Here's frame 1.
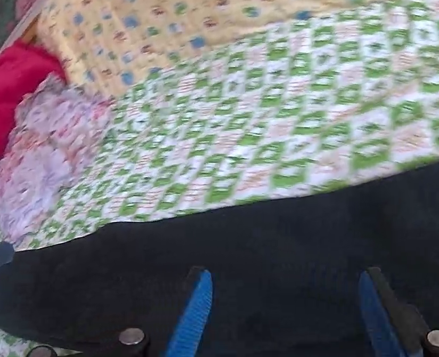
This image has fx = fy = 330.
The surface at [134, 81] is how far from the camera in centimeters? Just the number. 73.9
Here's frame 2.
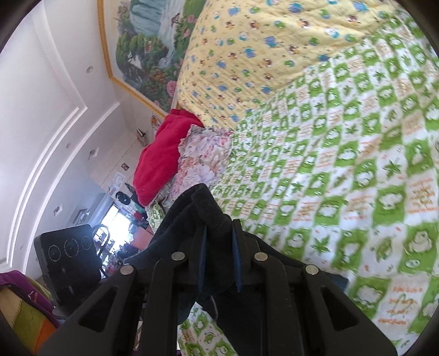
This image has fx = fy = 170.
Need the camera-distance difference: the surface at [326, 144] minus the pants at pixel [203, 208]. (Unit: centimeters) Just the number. 11.7
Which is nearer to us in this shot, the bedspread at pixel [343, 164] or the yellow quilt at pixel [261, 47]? bedspread
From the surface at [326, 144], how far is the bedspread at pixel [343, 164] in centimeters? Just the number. 6.4
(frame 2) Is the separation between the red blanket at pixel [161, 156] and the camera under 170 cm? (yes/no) Yes
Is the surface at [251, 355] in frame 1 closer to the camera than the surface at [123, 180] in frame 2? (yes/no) Yes
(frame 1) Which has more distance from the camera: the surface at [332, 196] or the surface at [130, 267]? surface at [130, 267]
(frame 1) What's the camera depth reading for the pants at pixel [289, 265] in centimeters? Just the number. 22.2
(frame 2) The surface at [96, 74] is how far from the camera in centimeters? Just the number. 117.8
